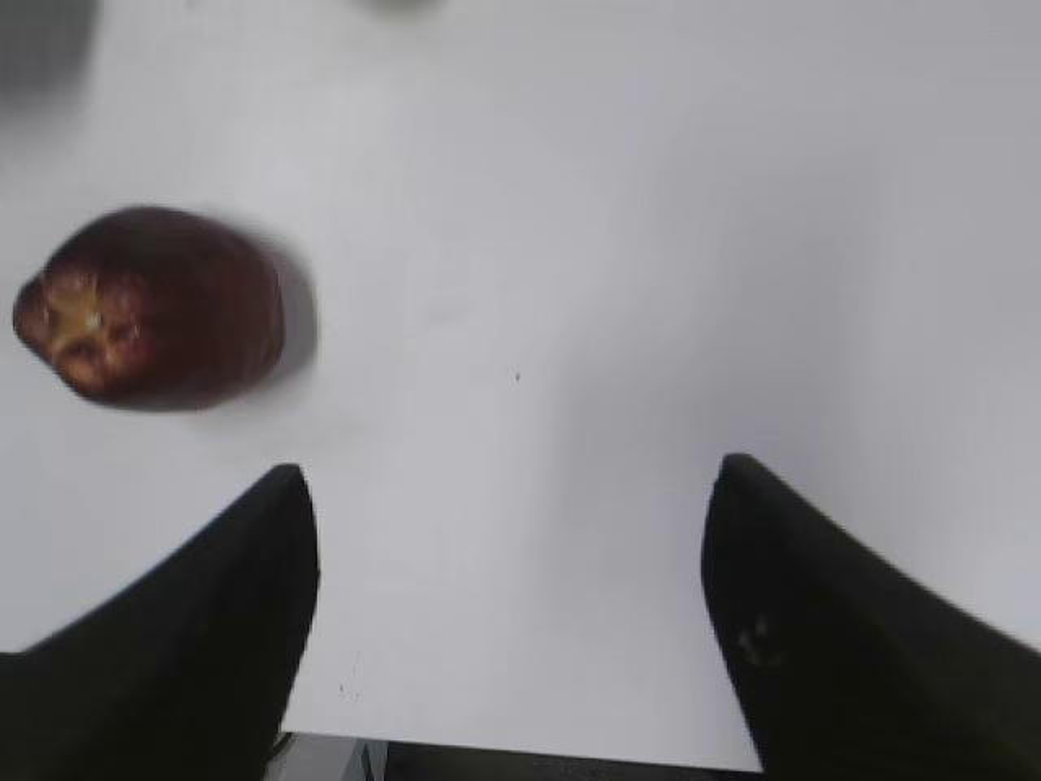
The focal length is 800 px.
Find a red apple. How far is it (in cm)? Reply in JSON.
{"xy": [150, 306], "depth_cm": 24.4}
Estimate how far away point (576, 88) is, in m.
0.296
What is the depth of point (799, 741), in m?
0.090
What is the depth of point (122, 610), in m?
0.081
